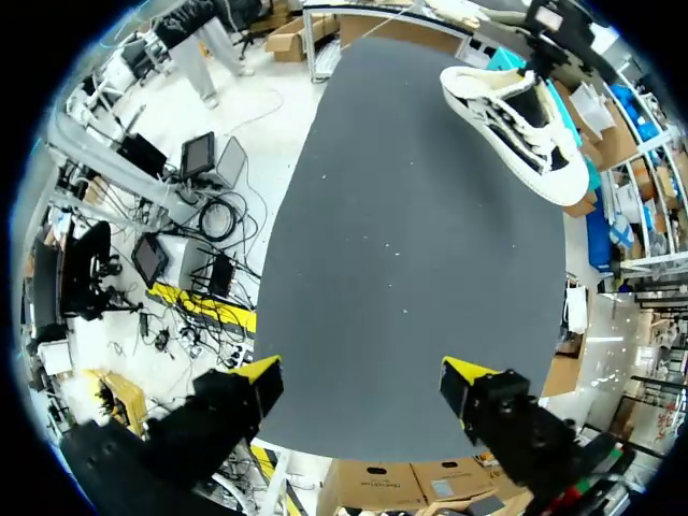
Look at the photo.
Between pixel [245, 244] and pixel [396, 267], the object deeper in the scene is pixel [245, 244].
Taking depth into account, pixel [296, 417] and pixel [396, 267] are thirty-three centimetres apart.
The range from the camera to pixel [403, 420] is thirty-six centimetres.
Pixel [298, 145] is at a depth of one hundred fourteen centimetres.
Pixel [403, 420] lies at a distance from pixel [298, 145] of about one hundred thirty-seven centimetres.
